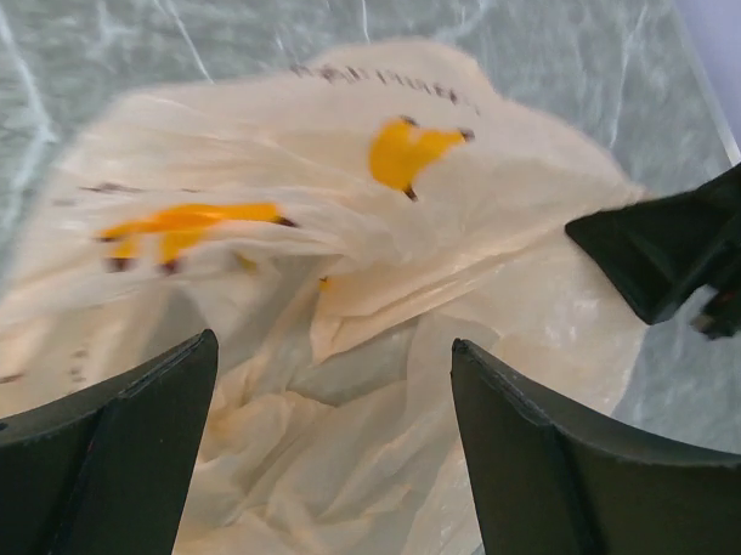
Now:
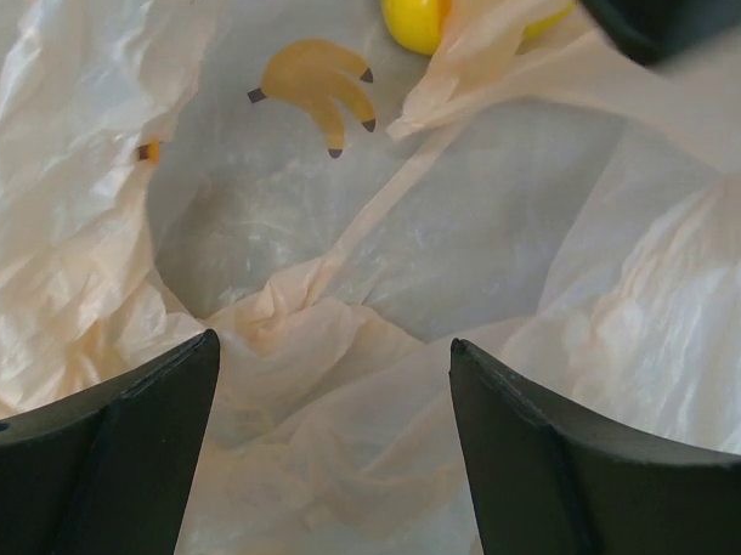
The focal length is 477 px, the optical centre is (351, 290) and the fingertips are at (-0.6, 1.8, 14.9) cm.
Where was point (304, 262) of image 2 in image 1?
[239, 365]
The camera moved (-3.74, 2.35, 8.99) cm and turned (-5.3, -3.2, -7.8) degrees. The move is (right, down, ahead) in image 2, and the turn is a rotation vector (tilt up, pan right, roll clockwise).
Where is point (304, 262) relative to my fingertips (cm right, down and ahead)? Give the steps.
Match in image 1: (239, 365)
Lens distortion: small
Without the rotation = (239, 365) rotated by (5.3, 3.2, 7.8) degrees = (262, 306)
Parallax in y = 306 - 262 = 44 px
Pixels from centre = 306 - 290 = 16 px
Depth = (focal length · move down - pixels from centre · move ahead) / parallax = (477 · 2.35 - 16 · 8.99) / 44 = (1120.95 - 143.84) / 44 = 977.11 / 44 = 22.2 cm
Right of the camera = (x - centre x) · depth / focal length = (304 - 351) · 22.2 / 477 = -2.2 cm
Down from the camera = (y - centre y) · depth / focal length = (262 - 290) · 22.2 / 477 = -1.3 cm
Offset = (right, down, depth) - fingertips = (-2.2, -1.3, 22.2) - (-0.6, 1.8, 14.9) = (-1.6, -3.1, 7.3) cm
If I closed now, would that point be between the fingertips? no
